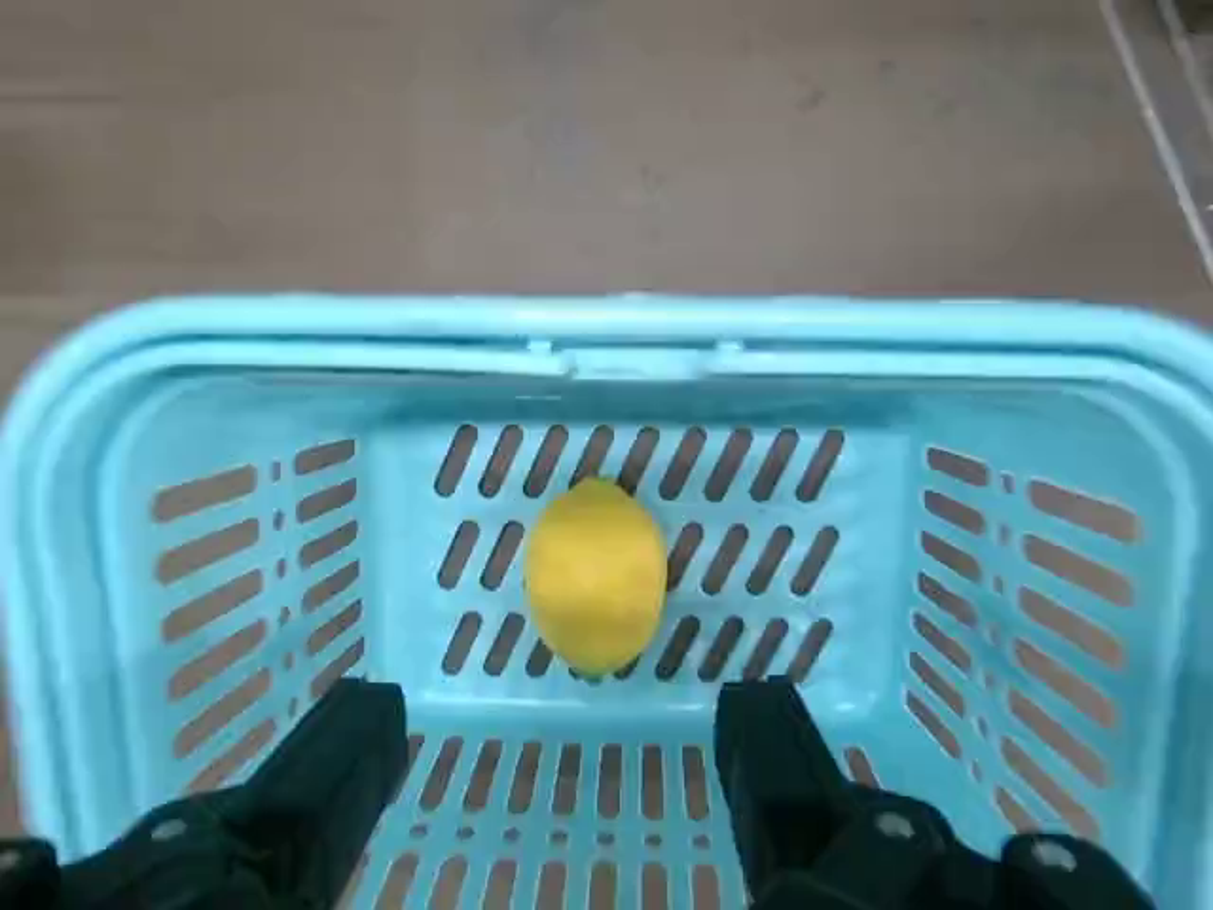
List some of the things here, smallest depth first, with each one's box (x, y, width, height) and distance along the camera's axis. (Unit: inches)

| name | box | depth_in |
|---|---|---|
| light blue plastic basket | [0, 296, 1213, 612] | 11.3 |
| yellow lemon | [523, 478, 144, 197] | 12.0 |

